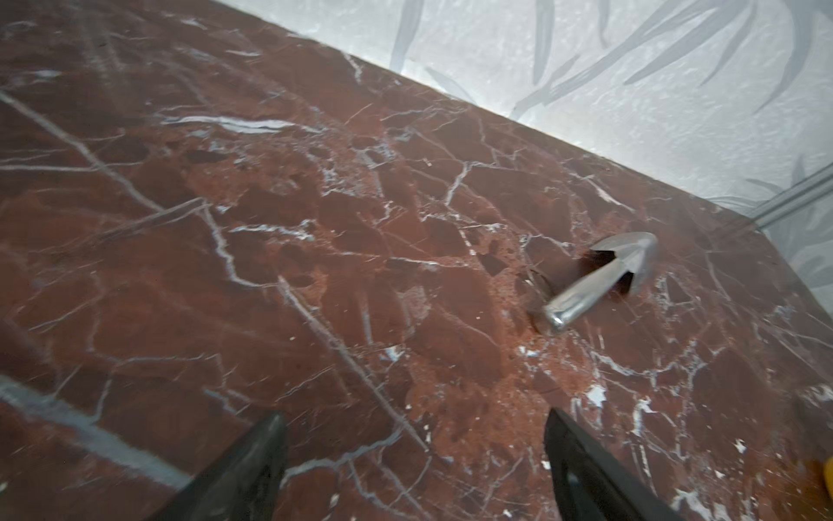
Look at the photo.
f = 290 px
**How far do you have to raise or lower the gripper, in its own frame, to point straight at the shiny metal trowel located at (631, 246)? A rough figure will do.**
down: 5 cm

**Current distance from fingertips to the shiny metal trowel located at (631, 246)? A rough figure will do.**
roughly 34 cm

